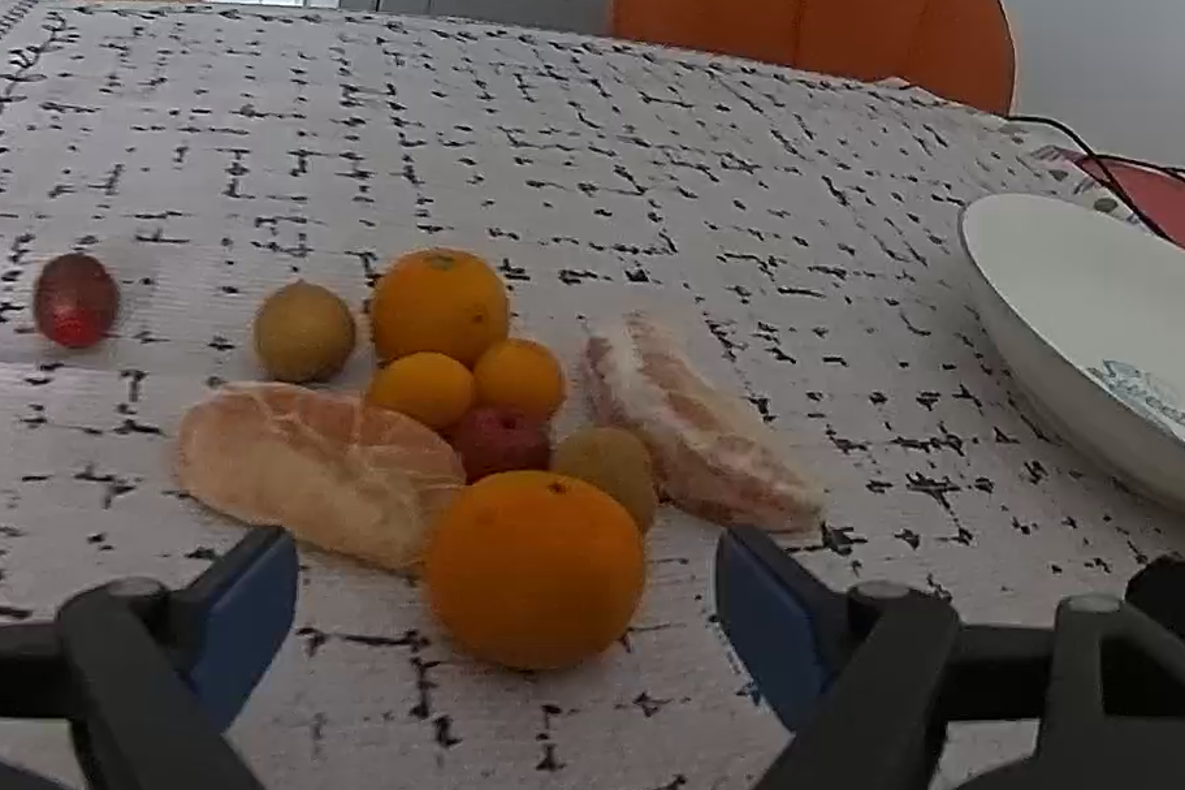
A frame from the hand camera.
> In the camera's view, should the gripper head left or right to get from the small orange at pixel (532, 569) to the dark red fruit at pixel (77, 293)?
left
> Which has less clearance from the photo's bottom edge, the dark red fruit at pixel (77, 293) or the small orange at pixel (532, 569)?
the small orange
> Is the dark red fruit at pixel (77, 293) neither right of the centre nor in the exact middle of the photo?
yes
